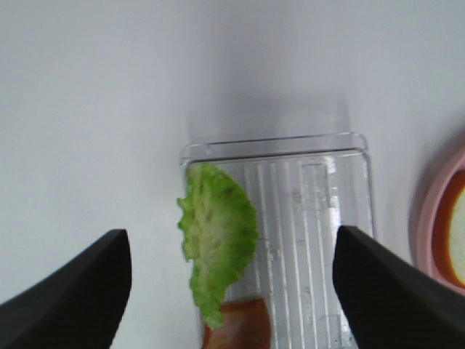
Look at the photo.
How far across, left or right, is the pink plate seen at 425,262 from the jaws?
Just about 6.3 inches right.
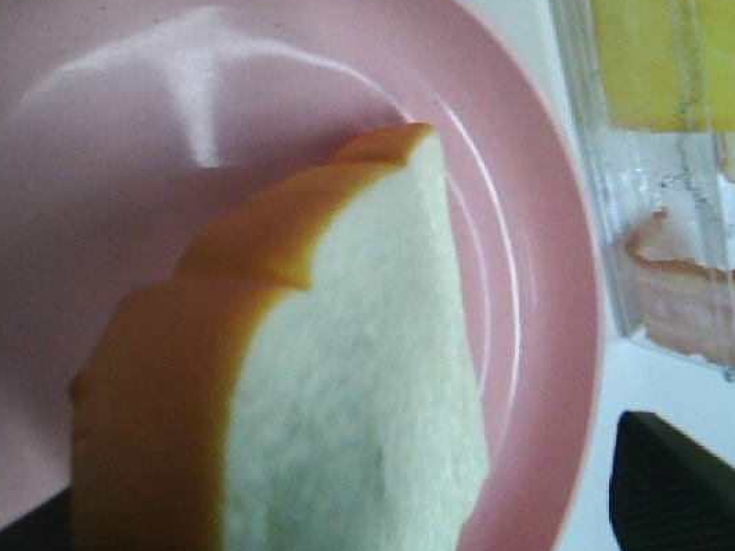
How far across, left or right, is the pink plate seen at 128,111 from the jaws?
Just about 2.2 inches left.
